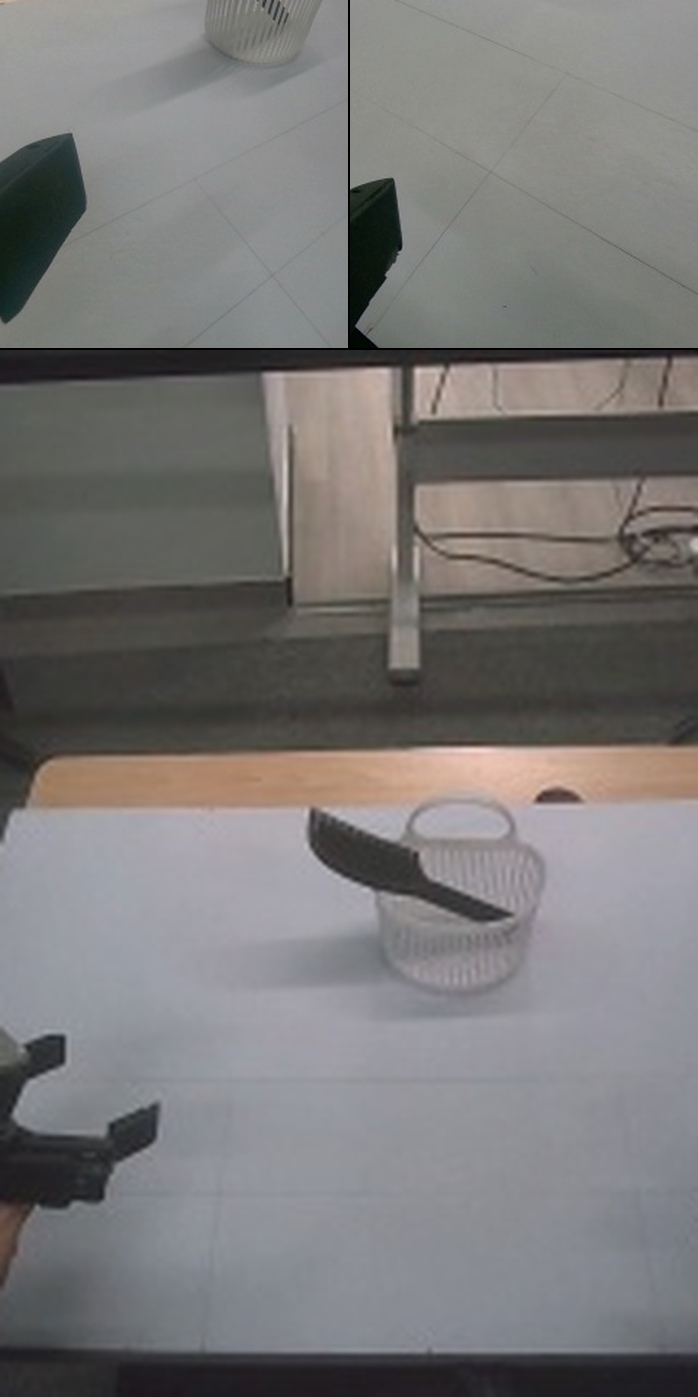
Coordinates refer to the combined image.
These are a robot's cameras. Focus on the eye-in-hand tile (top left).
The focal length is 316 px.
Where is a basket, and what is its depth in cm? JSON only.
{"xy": [260, 29], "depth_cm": 31.5}
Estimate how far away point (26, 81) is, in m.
0.279
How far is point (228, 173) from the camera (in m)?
0.259
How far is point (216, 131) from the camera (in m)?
0.285
